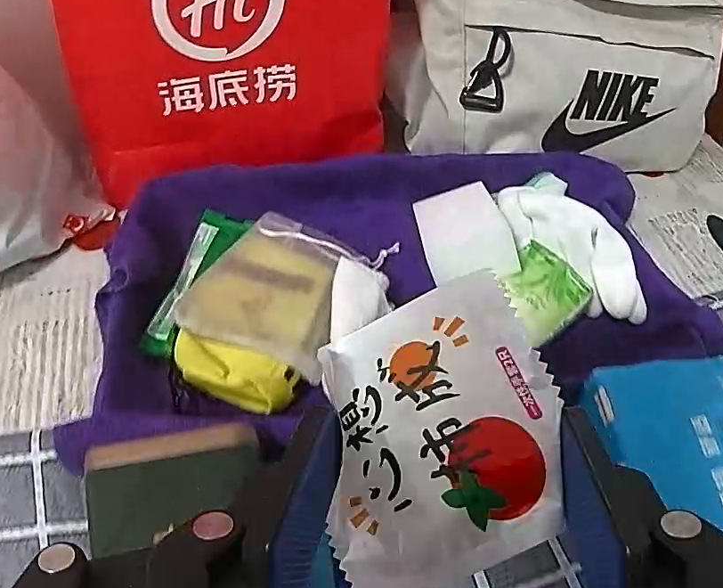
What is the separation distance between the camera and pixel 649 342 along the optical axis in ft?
0.978

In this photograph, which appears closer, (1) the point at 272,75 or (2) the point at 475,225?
(2) the point at 475,225

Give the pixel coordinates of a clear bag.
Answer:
(264, 295)

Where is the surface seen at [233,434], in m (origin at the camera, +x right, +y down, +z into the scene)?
(-0.054, 0.057, 0.217)

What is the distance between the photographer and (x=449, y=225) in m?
0.322

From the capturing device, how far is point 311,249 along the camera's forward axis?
1.084ft

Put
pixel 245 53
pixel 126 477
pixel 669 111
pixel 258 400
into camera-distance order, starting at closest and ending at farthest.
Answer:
pixel 126 477
pixel 258 400
pixel 245 53
pixel 669 111

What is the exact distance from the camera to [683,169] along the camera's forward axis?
479 millimetres

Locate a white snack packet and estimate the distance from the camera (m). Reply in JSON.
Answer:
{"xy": [444, 447], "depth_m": 0.114}

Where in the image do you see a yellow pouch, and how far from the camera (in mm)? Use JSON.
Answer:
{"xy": [227, 371], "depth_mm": 265}

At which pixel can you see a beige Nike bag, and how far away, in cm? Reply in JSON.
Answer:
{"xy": [560, 72], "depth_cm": 37.5}

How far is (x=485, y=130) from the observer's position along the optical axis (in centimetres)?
39.5

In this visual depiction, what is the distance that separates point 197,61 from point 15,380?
236 millimetres

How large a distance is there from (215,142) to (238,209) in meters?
0.052

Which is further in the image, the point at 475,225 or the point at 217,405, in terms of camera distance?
the point at 475,225

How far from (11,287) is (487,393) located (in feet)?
1.218

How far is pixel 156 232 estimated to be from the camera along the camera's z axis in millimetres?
349

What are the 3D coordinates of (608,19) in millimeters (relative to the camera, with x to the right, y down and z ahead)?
(196, -228, 375)

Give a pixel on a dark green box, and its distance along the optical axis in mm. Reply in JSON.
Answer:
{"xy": [159, 492], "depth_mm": 196}

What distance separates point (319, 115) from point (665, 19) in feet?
1.052

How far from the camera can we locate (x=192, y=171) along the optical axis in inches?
14.72

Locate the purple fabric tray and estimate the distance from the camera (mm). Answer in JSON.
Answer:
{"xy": [133, 232], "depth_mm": 330}

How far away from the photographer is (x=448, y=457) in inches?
4.45
